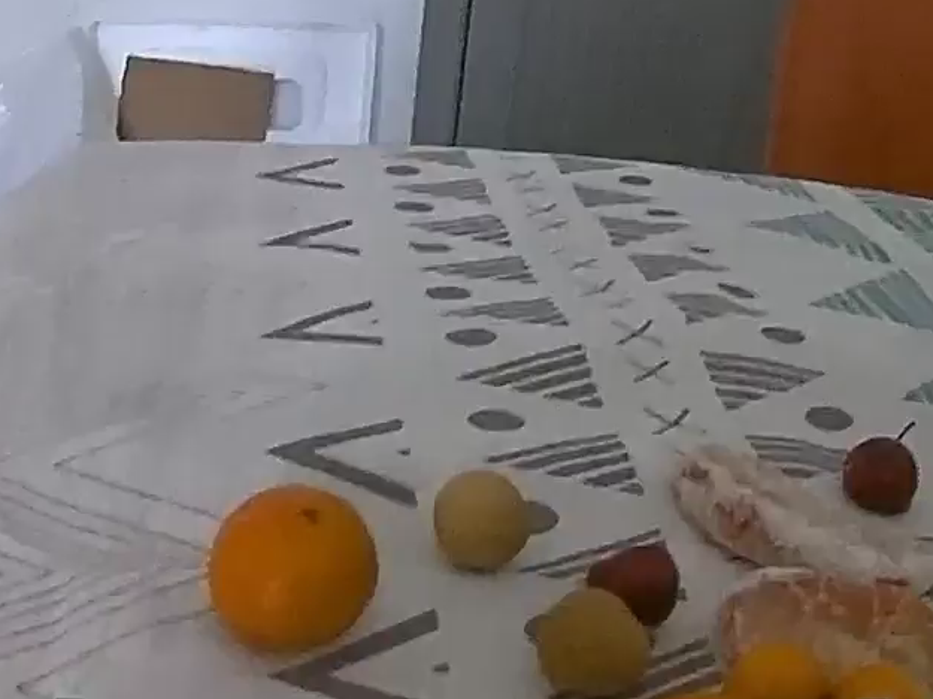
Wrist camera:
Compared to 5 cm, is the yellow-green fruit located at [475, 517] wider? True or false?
False

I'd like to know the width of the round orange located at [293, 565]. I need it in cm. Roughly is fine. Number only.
4

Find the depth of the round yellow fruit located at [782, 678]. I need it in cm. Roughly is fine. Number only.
26

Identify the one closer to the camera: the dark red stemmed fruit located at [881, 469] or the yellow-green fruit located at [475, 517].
yellow-green fruit

